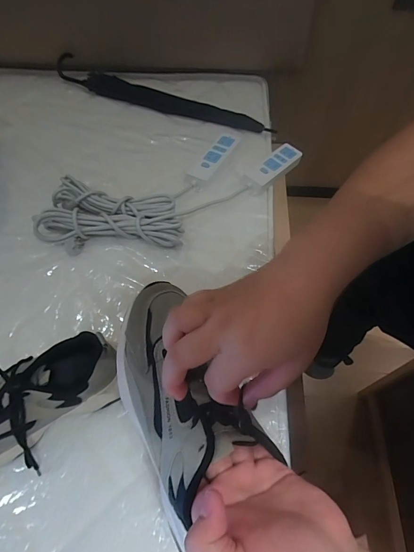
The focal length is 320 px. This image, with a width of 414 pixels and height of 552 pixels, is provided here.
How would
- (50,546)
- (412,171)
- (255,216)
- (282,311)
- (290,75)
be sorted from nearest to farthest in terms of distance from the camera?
(282,311) < (412,171) < (50,546) < (255,216) < (290,75)

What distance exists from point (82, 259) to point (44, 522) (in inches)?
15.48

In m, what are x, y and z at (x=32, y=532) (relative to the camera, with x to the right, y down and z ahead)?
(-0.212, 0.313, 0.395)

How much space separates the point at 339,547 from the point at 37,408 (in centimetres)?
35.4

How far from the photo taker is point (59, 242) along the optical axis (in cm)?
61.4

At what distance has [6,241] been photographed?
2.058 feet

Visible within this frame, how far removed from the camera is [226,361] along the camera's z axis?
231 mm

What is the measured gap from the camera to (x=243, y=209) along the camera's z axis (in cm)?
68.1

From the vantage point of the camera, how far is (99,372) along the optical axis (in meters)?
0.417

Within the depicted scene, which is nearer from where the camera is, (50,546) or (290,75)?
(50,546)

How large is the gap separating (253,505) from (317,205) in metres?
1.283

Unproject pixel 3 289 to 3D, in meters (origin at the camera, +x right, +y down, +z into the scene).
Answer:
(-0.363, 0.025, 0.578)

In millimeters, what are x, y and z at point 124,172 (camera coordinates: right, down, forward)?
(-188, -235, 737)

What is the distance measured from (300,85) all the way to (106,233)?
84.4 centimetres

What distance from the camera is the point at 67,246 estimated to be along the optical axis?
24.19 inches

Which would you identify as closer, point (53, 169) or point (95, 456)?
point (95, 456)

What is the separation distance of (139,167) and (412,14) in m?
0.776

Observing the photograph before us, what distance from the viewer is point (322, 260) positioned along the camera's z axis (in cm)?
24.9

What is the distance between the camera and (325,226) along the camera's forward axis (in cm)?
26.2

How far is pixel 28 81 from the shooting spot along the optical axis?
2.814 feet

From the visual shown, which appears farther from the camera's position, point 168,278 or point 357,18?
point 357,18

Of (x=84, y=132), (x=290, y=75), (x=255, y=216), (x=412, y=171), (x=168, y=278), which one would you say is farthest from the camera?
(x=290, y=75)

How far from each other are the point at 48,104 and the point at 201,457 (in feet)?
2.973
